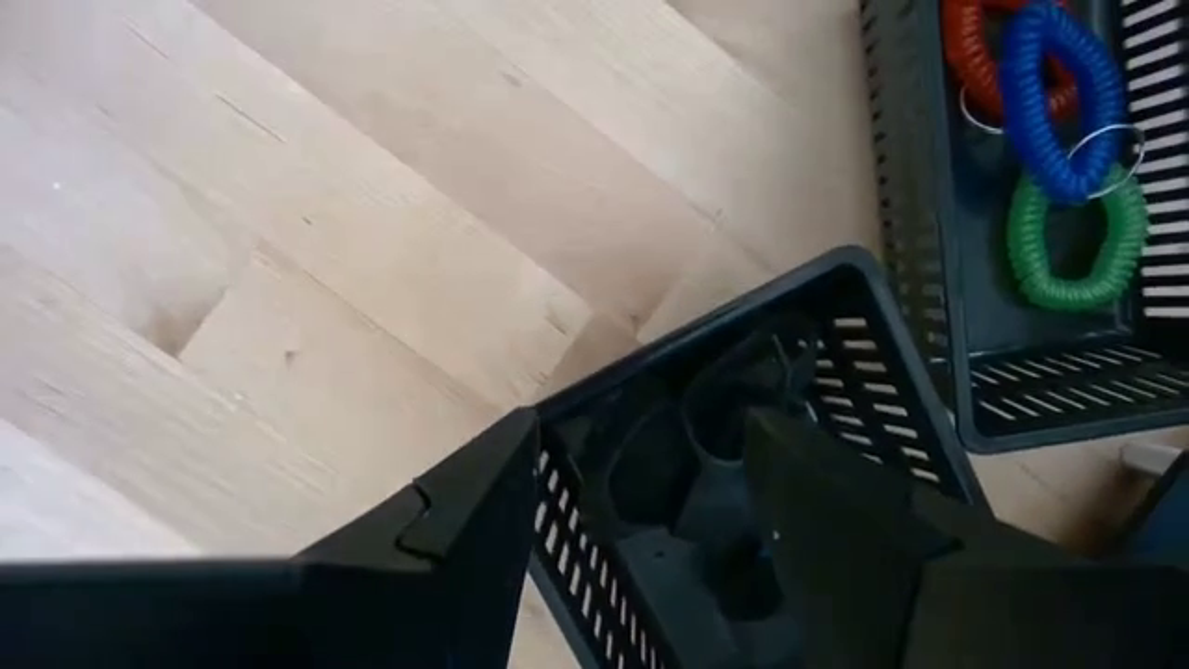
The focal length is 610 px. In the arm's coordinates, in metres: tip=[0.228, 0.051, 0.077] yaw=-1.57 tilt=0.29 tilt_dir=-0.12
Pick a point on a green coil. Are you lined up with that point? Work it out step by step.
Green coil: at (1059, 294)
Where the gripper would land: (619, 378)
Offset right in the image ≈ 0.148 m
Offset up in the image ≈ 0.026 m
Image right, in the arm's axes = (cos(yaw), sin(yaw)) = (cos(-1.57), sin(-1.57)) = (0.001, -1.000)
Image up, in the arm's axes = (-sin(yaw), cos(yaw)) = (1.000, 0.001)
Move = offset right × image right + offset up × image up = 0.148 × (0.001, -1.000) + 0.026 × (1.000, 0.001) = (0.026, -0.148) m
Target = tip + move = (0.228, 0.051) + (0.026, -0.148) = (0.254, -0.097) m
Distance to move = √(0.026² + (-0.148)²) = 0.150 m
Lined up (within 0.02 m)? 0.150 ≥ 0.02, so no
